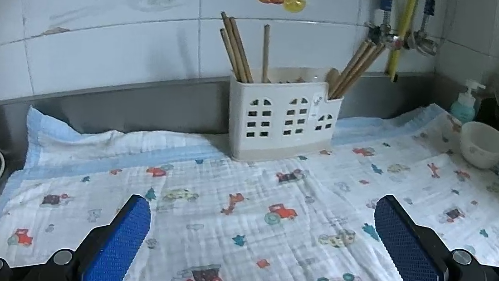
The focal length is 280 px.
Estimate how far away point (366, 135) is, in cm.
57.9
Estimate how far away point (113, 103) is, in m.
0.440
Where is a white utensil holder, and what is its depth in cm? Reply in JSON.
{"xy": [276, 121], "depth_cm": 44.4}
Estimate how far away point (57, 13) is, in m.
0.352
